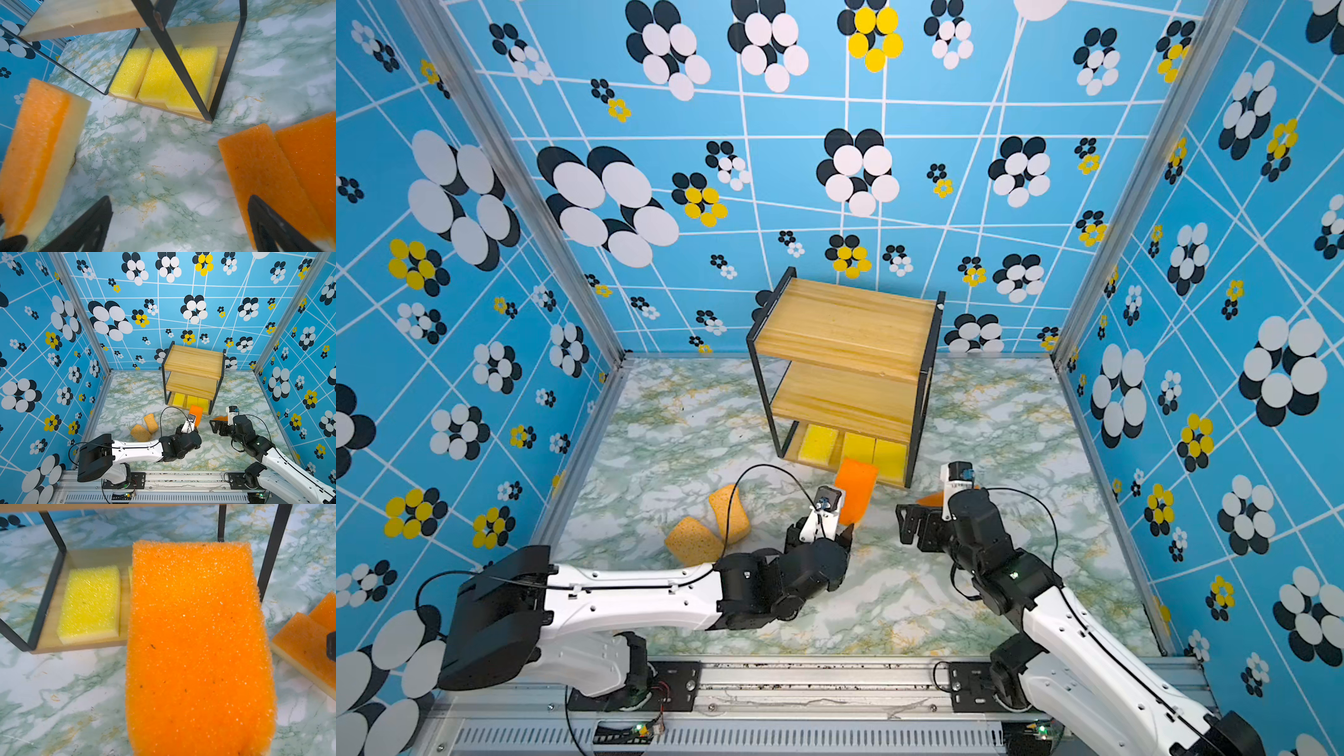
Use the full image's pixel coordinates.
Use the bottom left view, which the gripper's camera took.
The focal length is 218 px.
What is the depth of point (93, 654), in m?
0.286
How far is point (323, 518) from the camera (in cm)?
49.5
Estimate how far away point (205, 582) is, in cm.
11.7
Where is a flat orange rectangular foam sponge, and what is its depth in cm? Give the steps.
Pixel: (199, 663)
Edges: (126, 667), (272, 667)
Span in pixels = 272 − 126 = 146 px
True span ≈ 6.7 cm
Depth = focal length × true span ÷ span in pixels = 218 × 6.7 ÷ 146 = 10.0 cm
